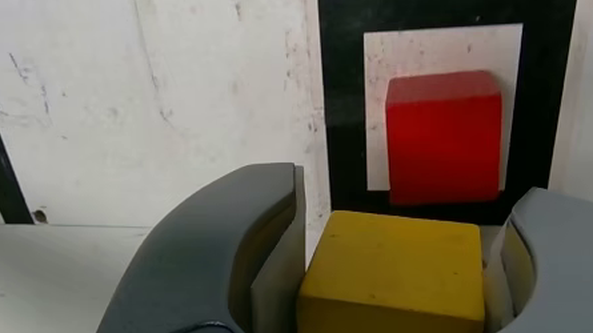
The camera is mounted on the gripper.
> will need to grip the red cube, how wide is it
roughly 4.0 cm
